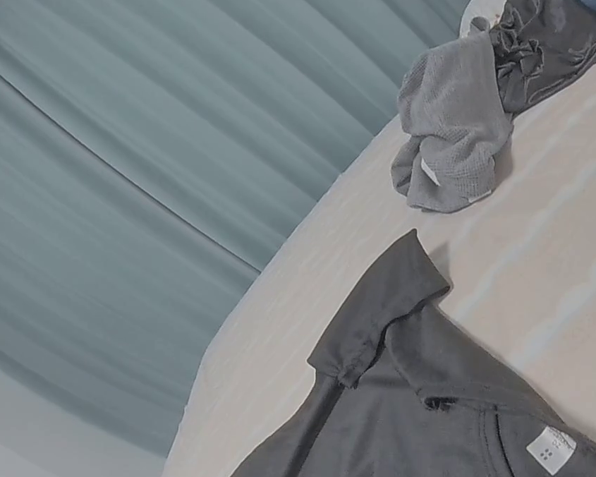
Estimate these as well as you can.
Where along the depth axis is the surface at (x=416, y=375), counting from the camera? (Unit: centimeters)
Close to 22.0 centimeters.
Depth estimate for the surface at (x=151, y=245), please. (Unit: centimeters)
Approximately 177.0 centimeters.
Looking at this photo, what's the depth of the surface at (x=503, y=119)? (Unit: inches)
Looks like 14.5 inches.
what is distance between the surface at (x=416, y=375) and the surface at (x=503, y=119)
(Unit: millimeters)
roughly 313 millimeters
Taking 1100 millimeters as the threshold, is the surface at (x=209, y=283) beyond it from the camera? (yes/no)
yes
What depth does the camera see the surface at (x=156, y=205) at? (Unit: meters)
Roughly 1.703 meters from the viewpoint.
